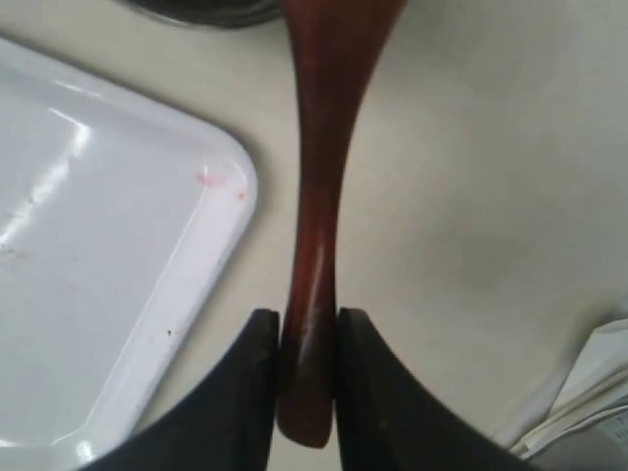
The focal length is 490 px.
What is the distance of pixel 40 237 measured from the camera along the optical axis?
0.184m

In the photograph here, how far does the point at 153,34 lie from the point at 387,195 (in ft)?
0.413

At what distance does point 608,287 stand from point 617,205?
7.8cm

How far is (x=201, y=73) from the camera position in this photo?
6.79 inches

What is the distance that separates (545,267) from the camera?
0.318m

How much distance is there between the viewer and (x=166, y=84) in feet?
0.558

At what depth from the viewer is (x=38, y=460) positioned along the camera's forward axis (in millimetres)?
240

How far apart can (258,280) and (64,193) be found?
9.3 cm

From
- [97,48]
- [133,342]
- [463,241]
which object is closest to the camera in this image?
[97,48]

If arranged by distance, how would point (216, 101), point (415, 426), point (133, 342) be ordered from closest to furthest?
1. point (415, 426)
2. point (216, 101)
3. point (133, 342)

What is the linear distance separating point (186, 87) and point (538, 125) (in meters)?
0.175

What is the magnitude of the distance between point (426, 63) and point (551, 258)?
0.572 feet

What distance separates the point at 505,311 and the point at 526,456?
0.617 feet

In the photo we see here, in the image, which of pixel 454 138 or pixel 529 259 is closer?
pixel 454 138

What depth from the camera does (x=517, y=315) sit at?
336 mm

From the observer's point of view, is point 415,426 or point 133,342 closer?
point 415,426

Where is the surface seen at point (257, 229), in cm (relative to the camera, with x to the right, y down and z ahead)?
(-2.5, -0.3, 21.9)

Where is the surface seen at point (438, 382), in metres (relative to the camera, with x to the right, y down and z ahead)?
(0.086, 0.101, 0.346)

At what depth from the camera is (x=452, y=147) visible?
0.772 ft

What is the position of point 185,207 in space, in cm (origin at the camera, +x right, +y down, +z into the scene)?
(-5.2, -1.1, 19.8)

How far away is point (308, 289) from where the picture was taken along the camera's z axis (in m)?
0.103

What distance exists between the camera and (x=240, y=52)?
6.83 inches
